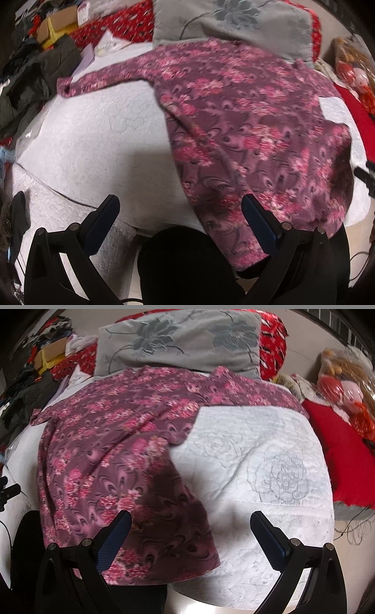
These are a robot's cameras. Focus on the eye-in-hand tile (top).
Input: how far is it the surface at [203, 270] to the white quilted bed located at [94, 141]
Output: Around 0.257 meters.
Input: how far is it the surface at [102, 140] to the surface at [166, 111]
Output: Around 0.116 meters.
Input: how far is it the surface at [182, 31] to the surface at [196, 157]
Output: Around 0.440 meters.
Input: how far is it the surface at [174, 56] to the surface at [252, 83]
Output: Around 0.203 meters.
Input: Tell me how far into the scene the surface at [196, 157] sits, measured from the camera.
Output: 0.180 meters, roughly.
Input: Find the distance between the surface at [182, 31] and the camera.
Output: Its depth is about 0.349 meters.
Input: Can you tell me which is farther away, the surface at [102, 140] or the surface at [174, 56]?
Output: The surface at [174, 56] is the more distant one.
